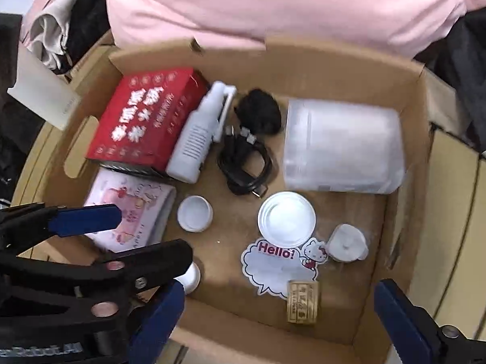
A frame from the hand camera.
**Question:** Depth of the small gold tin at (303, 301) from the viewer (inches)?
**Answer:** Relative to the camera, the small gold tin at (303, 301) sits at a depth of 6.8 in.

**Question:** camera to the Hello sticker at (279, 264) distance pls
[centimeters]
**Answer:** The distance between the lens and the Hello sticker at (279, 264) is 18.5 cm.

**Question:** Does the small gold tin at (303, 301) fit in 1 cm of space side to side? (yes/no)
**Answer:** No.

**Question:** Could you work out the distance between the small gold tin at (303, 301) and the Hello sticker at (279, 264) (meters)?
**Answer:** The direct distance between the small gold tin at (303, 301) and the Hello sticker at (279, 264) works out to 0.033 m.

